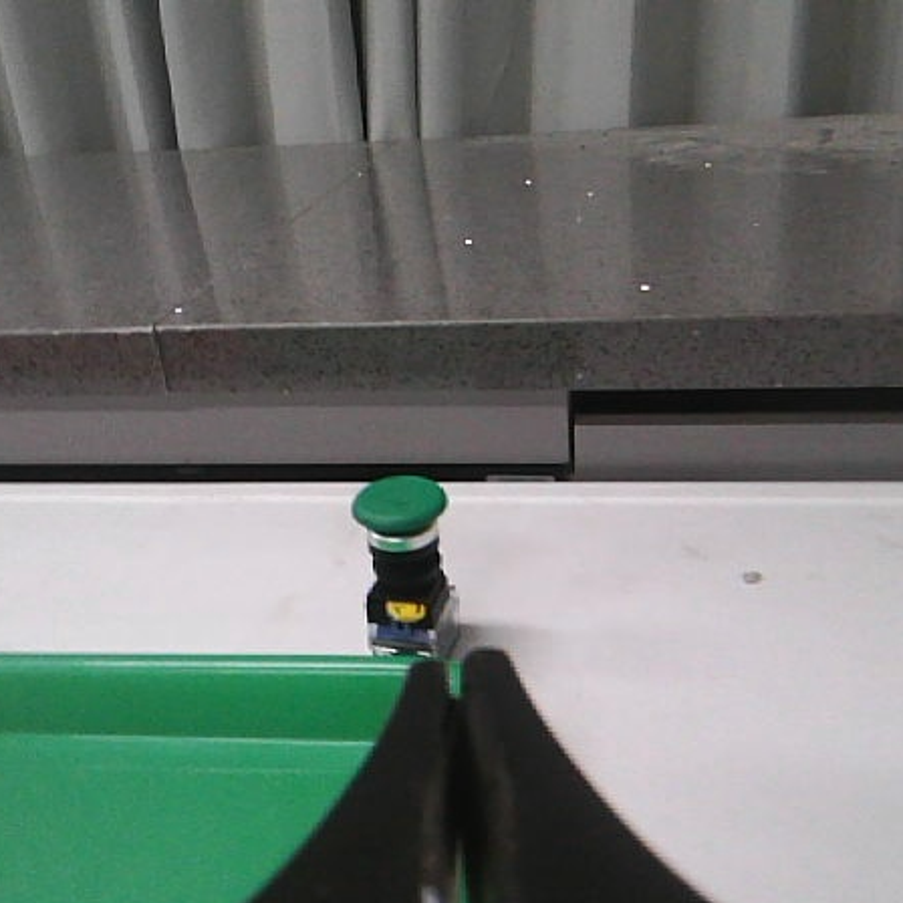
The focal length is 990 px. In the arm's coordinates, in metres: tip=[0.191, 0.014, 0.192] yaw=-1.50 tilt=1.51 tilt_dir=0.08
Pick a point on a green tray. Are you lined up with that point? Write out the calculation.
Green tray: pixel (19, 807)
Going straight down, the gripper lands: below the picture
Offset right in the picture: about -0.177 m
Offset up in the picture: about 0.187 m
Picture right, in the arm's axes = (cos(yaw), sin(yaw)) = (cos(-1.50), sin(-1.50)) = (0.071, -0.997)
Picture up, in the arm's axes = (-sin(yaw), cos(yaw)) = (0.997, 0.071)
Move = offset right * picture right + offset up * picture up = -0.177 * (0.071, -0.997) + 0.187 * (0.997, 0.071) = (0.174, 0.190) m
Target = tip + move = (0.191, 0.014) + (0.174, 0.190) = (0.365, 0.204) m
Distance to move = sqrt(0.174^2 + 0.190^2) = 0.258 m
Lined up (within 0.02 m)? 0.258 >= 0.02, so no
